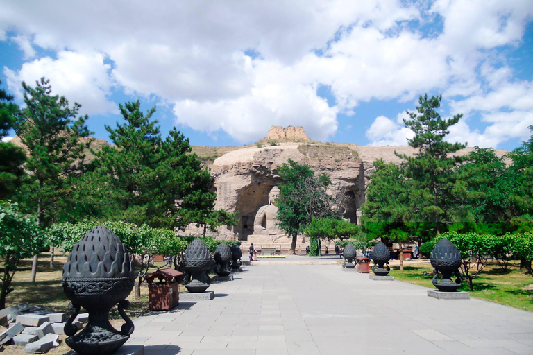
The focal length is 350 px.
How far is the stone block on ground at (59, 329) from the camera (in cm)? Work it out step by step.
Endpoints: (50, 323), (65, 323)
True size ≈ 25.8 cm
Size in the image = 65 - 50 = 15 px
Distance = focal length · true size / size in the image = 350 · 25.8 / 15 = 602.0 cm
